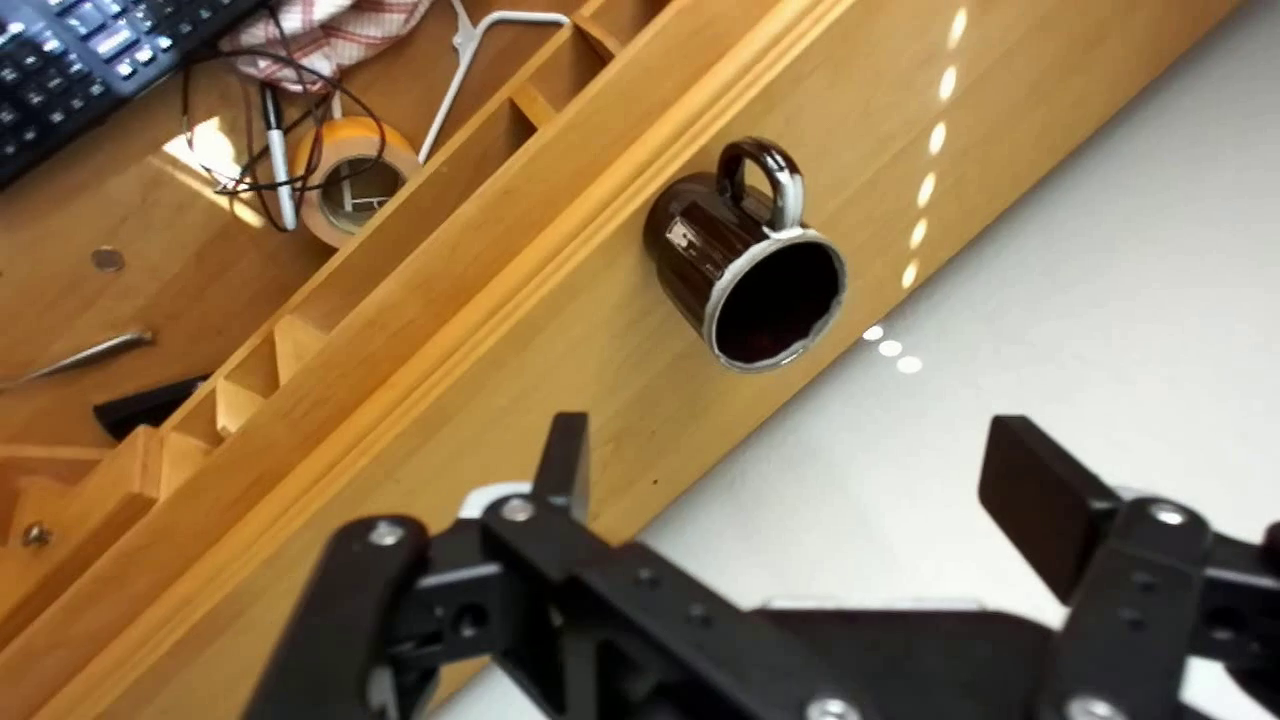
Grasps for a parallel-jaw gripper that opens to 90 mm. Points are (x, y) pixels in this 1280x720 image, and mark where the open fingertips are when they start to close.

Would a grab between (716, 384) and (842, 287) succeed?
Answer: No

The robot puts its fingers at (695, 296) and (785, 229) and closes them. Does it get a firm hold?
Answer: No

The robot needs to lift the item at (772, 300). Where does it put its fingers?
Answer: [[664, 317], [815, 208]]

